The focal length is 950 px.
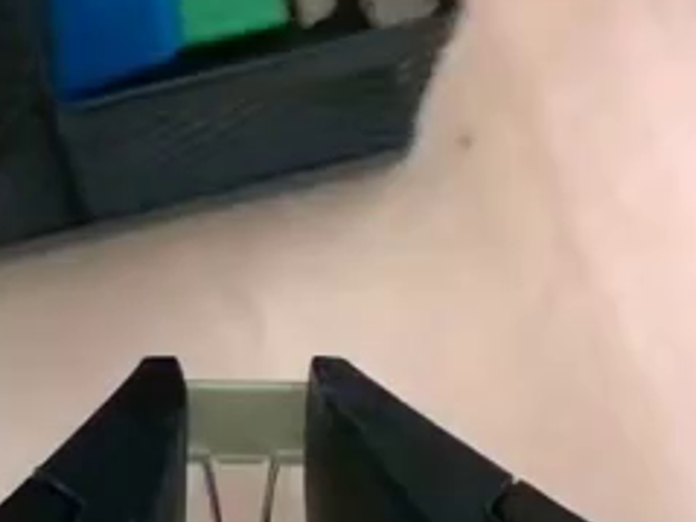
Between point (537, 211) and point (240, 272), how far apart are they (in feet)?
0.150

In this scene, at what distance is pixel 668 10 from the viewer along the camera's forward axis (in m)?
0.167

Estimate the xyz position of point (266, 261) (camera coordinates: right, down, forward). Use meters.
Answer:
(-0.013, 0.000, 0.140)

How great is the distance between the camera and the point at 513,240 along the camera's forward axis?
147 mm

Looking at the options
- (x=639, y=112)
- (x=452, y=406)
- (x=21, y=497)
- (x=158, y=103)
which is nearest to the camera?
(x=21, y=497)

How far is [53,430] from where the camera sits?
0.126 metres

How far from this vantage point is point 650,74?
0.161 m

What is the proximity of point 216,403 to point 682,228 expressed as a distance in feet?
0.271

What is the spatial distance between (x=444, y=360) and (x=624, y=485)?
0.028 meters

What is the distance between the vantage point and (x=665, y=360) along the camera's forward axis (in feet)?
0.470

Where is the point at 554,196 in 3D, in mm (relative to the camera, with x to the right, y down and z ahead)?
(30, -10, 151)

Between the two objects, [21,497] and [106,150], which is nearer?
[21,497]

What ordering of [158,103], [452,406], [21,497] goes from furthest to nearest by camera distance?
[452,406] > [158,103] > [21,497]

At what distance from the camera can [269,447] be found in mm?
105

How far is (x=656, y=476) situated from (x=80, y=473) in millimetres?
90

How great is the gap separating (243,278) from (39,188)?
3.3cm

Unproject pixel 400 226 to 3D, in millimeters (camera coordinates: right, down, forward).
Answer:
(7, -5, 145)

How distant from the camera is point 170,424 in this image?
3.28 inches

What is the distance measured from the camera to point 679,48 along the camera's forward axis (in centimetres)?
16.4

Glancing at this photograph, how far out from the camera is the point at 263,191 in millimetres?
143

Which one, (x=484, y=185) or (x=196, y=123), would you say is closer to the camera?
(x=196, y=123)

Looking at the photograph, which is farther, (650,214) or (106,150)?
(650,214)
